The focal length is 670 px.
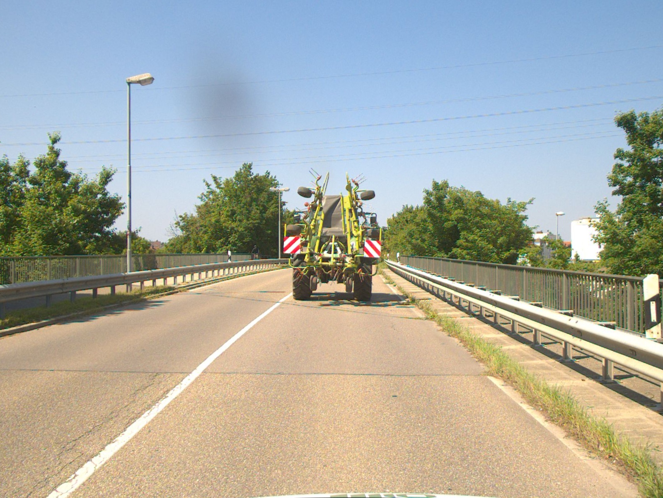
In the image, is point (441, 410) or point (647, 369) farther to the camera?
point (441, 410)

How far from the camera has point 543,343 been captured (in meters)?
9.85

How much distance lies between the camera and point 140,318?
14370 mm

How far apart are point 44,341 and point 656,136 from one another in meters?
31.9

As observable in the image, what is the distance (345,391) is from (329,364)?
5.27 feet

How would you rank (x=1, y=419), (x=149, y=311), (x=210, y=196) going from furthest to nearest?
(x=210, y=196), (x=149, y=311), (x=1, y=419)

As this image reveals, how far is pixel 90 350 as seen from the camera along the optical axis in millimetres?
9975

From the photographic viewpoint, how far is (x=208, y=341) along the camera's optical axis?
35.8 ft

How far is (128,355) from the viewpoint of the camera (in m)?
9.65

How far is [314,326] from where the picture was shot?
13089 millimetres

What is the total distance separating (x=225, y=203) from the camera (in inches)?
2888

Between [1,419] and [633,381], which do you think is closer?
[1,419]

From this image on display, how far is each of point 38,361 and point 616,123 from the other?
32.0 meters

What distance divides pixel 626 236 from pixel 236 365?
3089 centimetres

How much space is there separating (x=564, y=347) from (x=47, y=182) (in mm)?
29848

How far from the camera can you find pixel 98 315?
49.1 ft

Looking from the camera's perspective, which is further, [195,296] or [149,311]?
[195,296]

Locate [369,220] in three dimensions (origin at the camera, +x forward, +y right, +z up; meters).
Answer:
(17.31, 0.99, 0.69)

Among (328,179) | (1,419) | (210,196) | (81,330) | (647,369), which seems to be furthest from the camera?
(210,196)

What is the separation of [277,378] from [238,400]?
3.97 feet

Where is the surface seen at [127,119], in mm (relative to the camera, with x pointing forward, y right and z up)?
(20609, -6237, 3766)

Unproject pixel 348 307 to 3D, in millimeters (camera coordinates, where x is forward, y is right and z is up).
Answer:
(17195, 428, -1432)

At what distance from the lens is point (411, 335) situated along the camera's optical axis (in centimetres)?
1161
